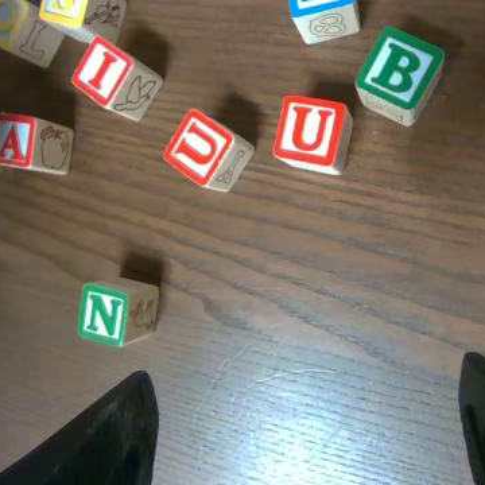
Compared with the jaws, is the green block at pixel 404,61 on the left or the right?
right

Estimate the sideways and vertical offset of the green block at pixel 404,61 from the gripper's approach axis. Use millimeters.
right: 48 mm, up: 63 mm

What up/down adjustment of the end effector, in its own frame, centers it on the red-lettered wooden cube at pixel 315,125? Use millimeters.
up: 35 mm

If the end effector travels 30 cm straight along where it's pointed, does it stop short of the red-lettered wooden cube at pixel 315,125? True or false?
false

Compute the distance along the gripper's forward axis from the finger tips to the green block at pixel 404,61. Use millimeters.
137 mm

